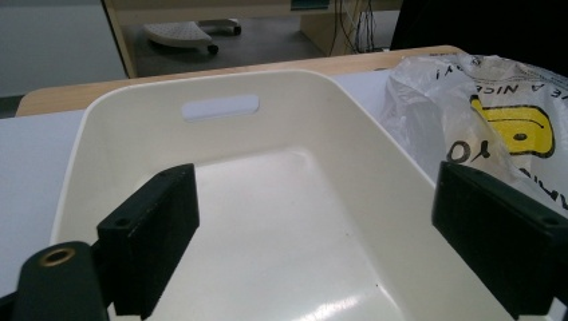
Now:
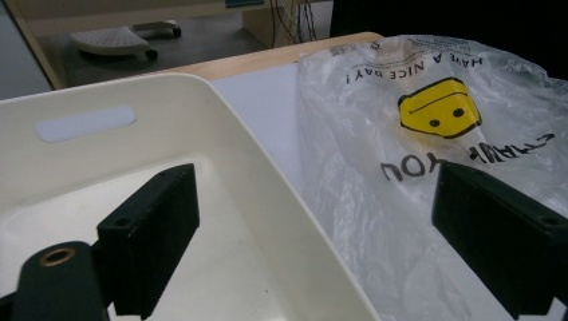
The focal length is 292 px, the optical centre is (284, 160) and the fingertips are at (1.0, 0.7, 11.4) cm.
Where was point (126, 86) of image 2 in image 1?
[259, 77]
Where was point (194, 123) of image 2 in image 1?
[307, 118]
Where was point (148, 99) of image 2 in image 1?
[273, 91]
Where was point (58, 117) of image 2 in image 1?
[199, 99]
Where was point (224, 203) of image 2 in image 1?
[328, 198]
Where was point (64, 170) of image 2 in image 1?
[190, 148]
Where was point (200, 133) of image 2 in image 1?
[310, 128]
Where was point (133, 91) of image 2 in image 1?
[263, 83]
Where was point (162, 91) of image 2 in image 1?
[287, 85]
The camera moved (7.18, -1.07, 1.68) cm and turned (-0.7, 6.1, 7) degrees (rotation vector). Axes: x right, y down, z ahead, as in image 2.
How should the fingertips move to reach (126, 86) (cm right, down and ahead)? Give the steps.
Match in image 1: (259, 77)
Lens distortion: small
Without the rotation = (259, 77) rotated by (0.7, -6.1, -7) degrees = (217, 77)
Parallax in x = 217 − 126 = 91 px
Pixels from centre = 217 − 284 = -67 px
Depth = (focal length × move right − pixels from centre × move ahead) ÷ parallax = (292 × 7.18 − (-67) × 1.68) ÷ 91 = (2096.56 − (-112.56)) ÷ 91 = 2209.12 ÷ 91 = 24.3 cm
Right of the camera ≈ -13.3 cm
Down from the camera ≈ -6.3 cm
From the fingertips = (right, down, depth) − fingertips = (-13.3, -6.3, 24.3) − (1.0, 0.7, 11.4) = (-14.3, -7.0, 12.9) cm
Is that point where the fingertips would close? no
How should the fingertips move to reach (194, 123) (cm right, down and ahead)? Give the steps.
Match in image 1: (307, 118)
Lens distortion: small
Without the rotation = (307, 118) rotated by (0.7, -6.1, -7) degrees = (270, 114)
Parallax in x = 270 − 194 = 76 px
Pixels from centre = 270 − 284 = -14 px
Depth = (focal length × move right − pixels from centre × move ahead) ÷ parallax = (292 × 7.18 − (-14) × 1.68) ÷ 76 = (2096.56 − (-23.52)) ÷ 76 = 2120.08 ÷ 76 = 27.9 cm
Right of the camera = (x − centre x) × depth ÷ focal length = (194 − 284) × 27.9 ÷ 292 = -8.6 cm
Down from the camera = (y − centre y) × depth ÷ focal length = (123 − 160) × 27.9 ÷ 292 = -3.5 cm
From the fingertips = (right, down, depth) − fingertips = (-8.6, -3.5, 27.9) − (1.0, 0.7, 11.4) = (-9.6, -4.2, 16.5) cm
Is that point where the fingertips would close? no
